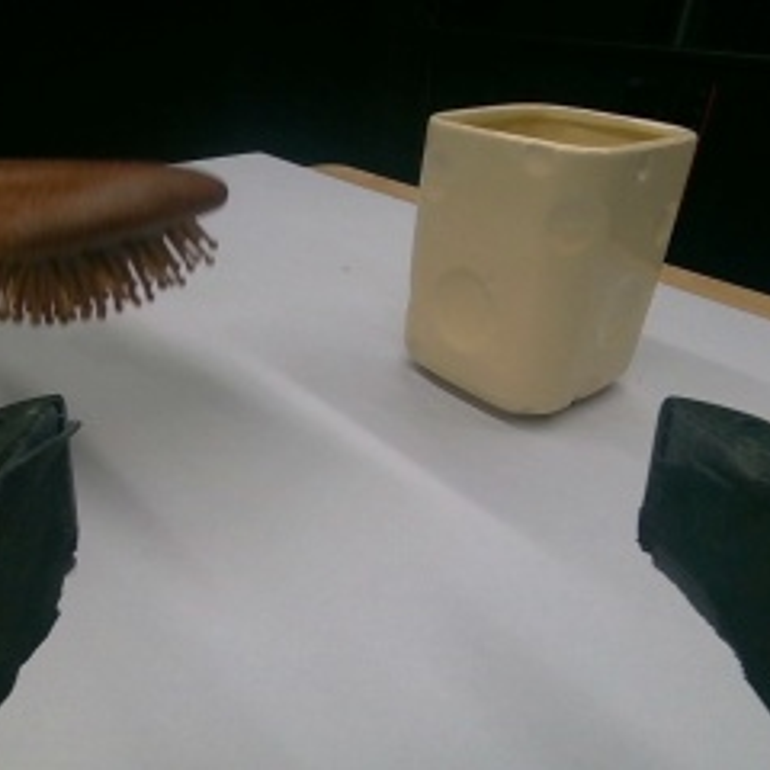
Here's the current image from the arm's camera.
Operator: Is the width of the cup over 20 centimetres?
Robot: No
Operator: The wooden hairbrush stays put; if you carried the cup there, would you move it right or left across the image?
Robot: left
